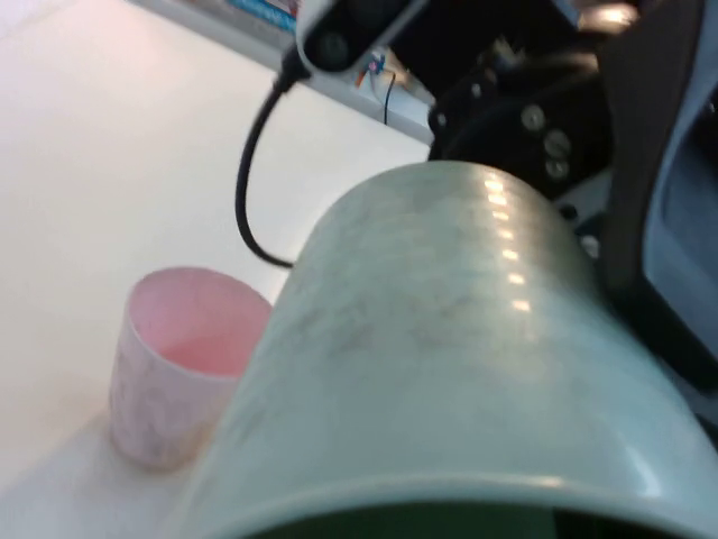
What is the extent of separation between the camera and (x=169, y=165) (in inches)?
25.45

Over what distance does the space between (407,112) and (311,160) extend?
31.0 centimetres

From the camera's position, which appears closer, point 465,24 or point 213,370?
point 465,24

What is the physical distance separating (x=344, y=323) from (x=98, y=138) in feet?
1.97

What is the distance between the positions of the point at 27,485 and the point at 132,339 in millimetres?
95

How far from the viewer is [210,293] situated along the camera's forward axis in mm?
382

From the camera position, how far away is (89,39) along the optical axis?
2.627ft

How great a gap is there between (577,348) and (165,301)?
0.31 m

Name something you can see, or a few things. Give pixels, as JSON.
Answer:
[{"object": "pink cup", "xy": [181, 359]}]

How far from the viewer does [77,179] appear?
567mm

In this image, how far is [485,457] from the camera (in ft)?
0.23

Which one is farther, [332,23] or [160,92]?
[160,92]

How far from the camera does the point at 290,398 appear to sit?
89mm

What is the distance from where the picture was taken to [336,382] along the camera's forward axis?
86mm

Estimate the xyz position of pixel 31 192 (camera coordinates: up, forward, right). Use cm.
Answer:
(6.6, 52.5, -24.8)

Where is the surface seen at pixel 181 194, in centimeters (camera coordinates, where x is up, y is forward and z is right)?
(7.6, 61.4, -15.7)

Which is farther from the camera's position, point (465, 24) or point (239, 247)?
point (239, 247)

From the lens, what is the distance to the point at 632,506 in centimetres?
7.2
